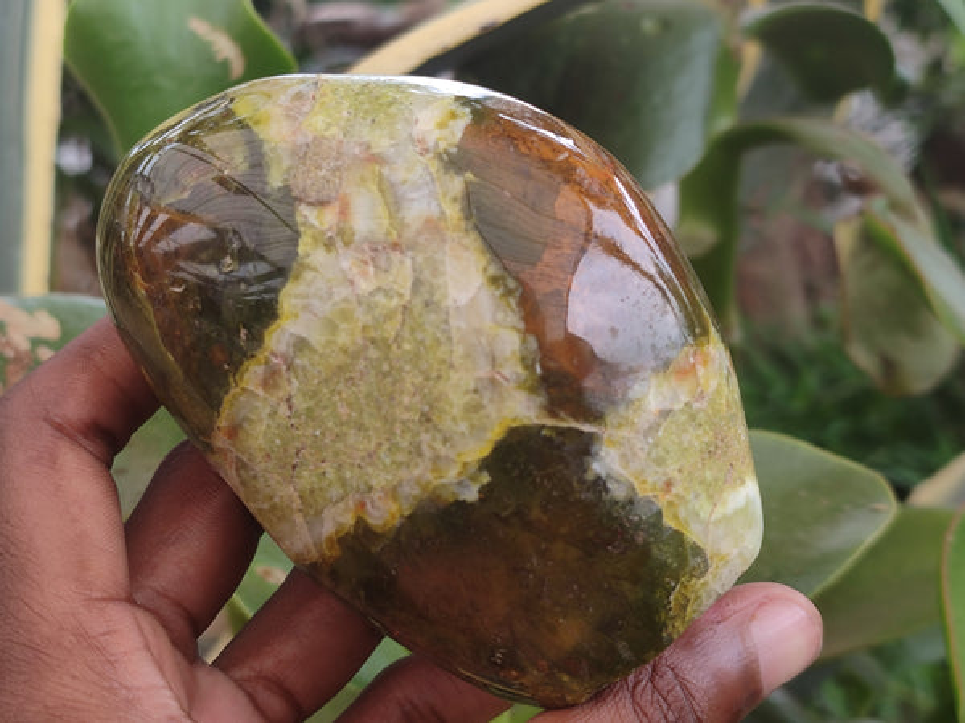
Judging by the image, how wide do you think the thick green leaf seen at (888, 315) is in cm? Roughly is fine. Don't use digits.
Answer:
Four centimetres
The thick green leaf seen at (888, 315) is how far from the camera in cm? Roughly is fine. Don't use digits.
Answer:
Fifty-seven centimetres
